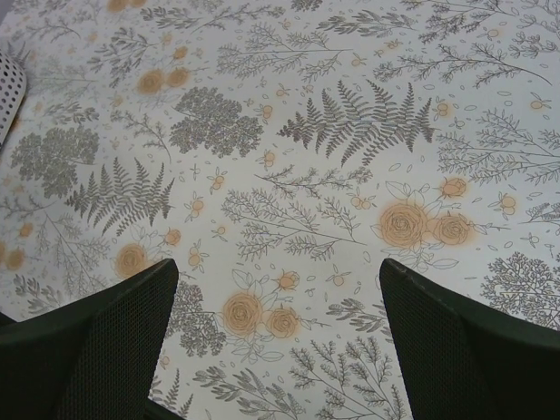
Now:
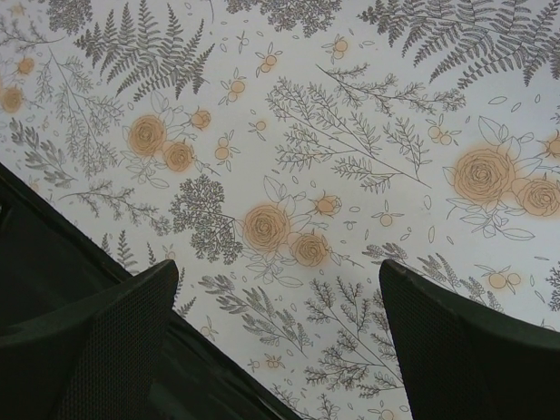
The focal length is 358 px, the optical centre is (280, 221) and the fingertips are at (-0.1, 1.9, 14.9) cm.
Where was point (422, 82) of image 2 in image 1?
[336, 167]
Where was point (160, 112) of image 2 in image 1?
[139, 239]
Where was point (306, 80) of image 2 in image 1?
[249, 187]
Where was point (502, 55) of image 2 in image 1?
[387, 136]
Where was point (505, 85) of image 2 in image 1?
[396, 155]
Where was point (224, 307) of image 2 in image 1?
[219, 396]
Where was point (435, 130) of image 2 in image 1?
[356, 199]
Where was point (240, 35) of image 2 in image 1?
[193, 167]
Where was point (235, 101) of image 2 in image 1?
[197, 216]
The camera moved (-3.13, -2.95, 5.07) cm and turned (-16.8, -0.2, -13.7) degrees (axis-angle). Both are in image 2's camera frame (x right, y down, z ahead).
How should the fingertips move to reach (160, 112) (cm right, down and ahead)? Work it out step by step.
Match in image 1: (139, 239)
Lens distortion: small, but there's too little parallax to triangulate reliably
Depth: about 33.3 cm
Right of the camera: about -11.3 cm
Down from the camera: about -10.3 cm
From the fingertips = (right, down, depth) - fingertips = (-11.3, -10.3, 33.3) - (-0.1, 1.9, 14.9) = (-11.2, -12.2, 18.4) cm
Is that point where the fingertips would close? no
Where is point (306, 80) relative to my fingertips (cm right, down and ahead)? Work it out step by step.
Match in image 1: (249, 187)
Lens distortion: small
With the camera's turn undone = (249, 187) rotated by (16.8, 0.2, 13.7) degrees = (271, 69)
Shift in x = 271 - 306 = -35 px
Pixels from centre = 271 - 280 = -9 px
Depth = (focal length * move right - pixels from centre * move ahead) / shift = (358 * (-3.13) - (-9) * 5.07) / (-35) = (-1120.54 - (-45.63)) / (-35) = -1074.91 / (-35) = 30.7 cm
Right of the camera: about 2.2 cm
Down from the camera: about -12.2 cm
From the fingertips = (right, down, depth) - fingertips = (2.2, -12.2, 30.7) - (-0.1, 1.9, 14.9) = (2.3, -14.1, 15.8) cm
Is that point where the fingertips would close? no
